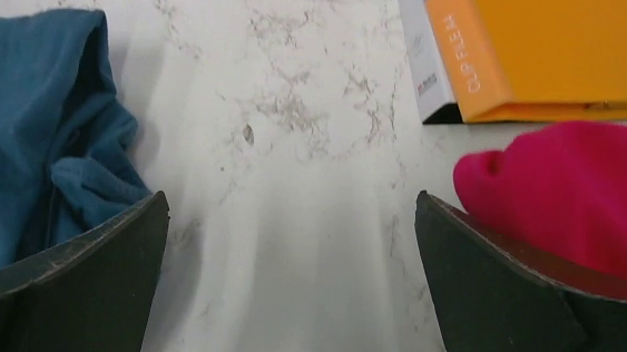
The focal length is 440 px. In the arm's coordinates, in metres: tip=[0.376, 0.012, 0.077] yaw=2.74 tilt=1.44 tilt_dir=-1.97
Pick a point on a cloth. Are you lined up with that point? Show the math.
Cloth: pixel (38, 130)
Going straight down, the gripper lands at: (299, 266)
Gap right in the image ≈ -0.112 m
Gap up in the image ≈ 0.047 m
Image right, in the arm's axes = (cos(yaw), sin(yaw)) = (cos(2.74), sin(2.74)) = (-0.920, 0.391)
Image up, in the arm's axes = (-sin(yaw), cos(yaw)) = (-0.391, -0.920)
Move = gap right * image right + gap up * image up = -0.112 * (-0.920, 0.391) + 0.047 * (-0.391, -0.920) = (0.085, -0.087) m
Goal = tip + move = (0.376, 0.012) + (0.085, -0.087) = (0.461, -0.075) m
Distance to move = sqrt(0.085^2 + (-0.087)^2) = 0.122 m
Lined up (within 0.02 m)? 0.122 >= 0.02, so no
